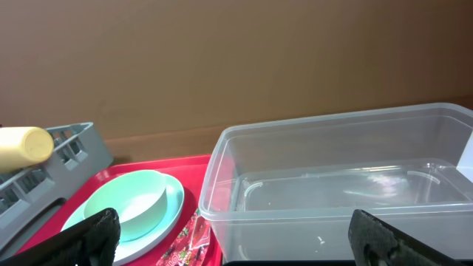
The plate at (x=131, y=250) is the target. How far do I shift sideways and vertically to align? -> 12.8 cm to the left / 18.6 cm down
Say how far the tool tip is from the red tray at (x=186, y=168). -> 38.8 cm
How far away along the pointing direction is the plate from the gripper fingertips? -> 13.6 cm
